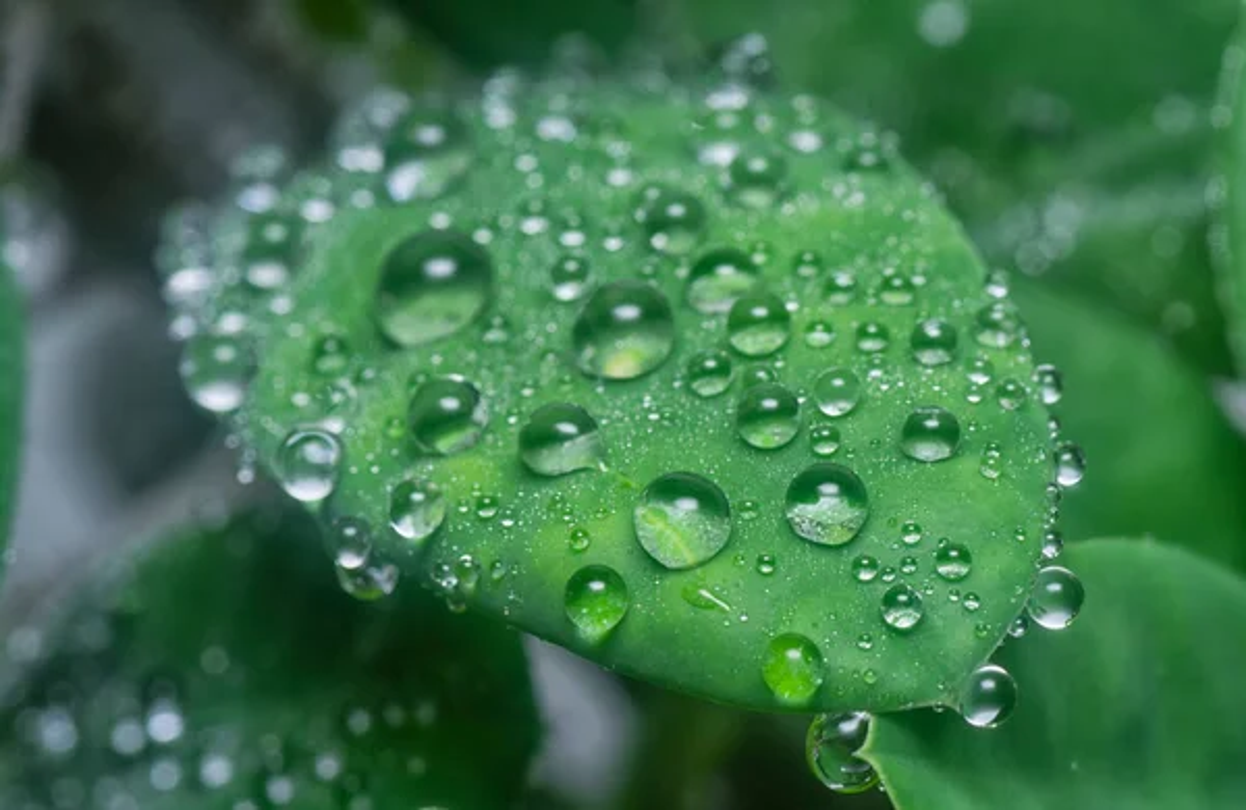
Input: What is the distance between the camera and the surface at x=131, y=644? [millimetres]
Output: 63 mm.
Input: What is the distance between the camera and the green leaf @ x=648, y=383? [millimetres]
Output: 50 mm.
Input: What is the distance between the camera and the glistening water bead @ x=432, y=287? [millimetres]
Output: 53 mm.
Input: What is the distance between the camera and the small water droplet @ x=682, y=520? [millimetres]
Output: 46 mm.
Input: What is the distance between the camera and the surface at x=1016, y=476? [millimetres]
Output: 46 mm.
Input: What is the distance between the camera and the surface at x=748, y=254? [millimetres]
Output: 53 mm.
